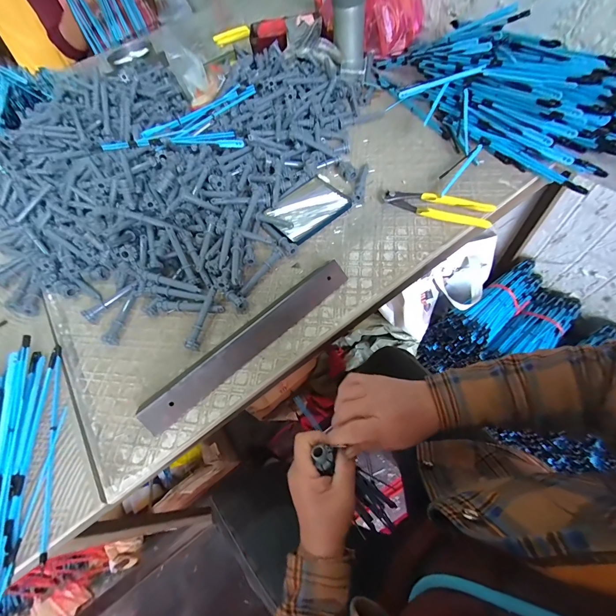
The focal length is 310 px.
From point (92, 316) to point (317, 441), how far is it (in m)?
0.38

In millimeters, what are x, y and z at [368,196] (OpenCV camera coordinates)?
(104, -191, 529)

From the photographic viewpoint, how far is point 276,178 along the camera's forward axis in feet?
1.75

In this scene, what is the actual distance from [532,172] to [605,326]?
510 millimetres

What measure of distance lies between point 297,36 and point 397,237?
0.55 m

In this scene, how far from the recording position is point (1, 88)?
2.417 ft

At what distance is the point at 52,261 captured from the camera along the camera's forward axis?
1.635 feet

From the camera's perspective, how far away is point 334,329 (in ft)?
1.35

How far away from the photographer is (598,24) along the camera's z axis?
0.52 meters

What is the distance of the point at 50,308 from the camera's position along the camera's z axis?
48.8cm

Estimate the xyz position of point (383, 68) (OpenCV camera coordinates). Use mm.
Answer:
(174, -552, 711)

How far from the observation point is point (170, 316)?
458 mm

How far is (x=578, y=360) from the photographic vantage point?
310mm

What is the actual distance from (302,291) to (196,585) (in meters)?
1.00

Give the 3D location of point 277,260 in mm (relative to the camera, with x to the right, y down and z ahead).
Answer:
(-47, -73, 470)

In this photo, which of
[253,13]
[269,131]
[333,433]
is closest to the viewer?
[333,433]

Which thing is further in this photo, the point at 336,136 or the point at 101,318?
the point at 336,136

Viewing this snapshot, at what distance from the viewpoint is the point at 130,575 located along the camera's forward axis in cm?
81.1

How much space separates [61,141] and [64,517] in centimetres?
66.1

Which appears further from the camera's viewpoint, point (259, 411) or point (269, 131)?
point (259, 411)

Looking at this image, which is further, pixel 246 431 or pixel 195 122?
pixel 246 431

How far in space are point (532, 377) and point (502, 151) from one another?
40.0cm

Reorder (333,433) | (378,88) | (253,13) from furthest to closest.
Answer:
(253,13)
(378,88)
(333,433)
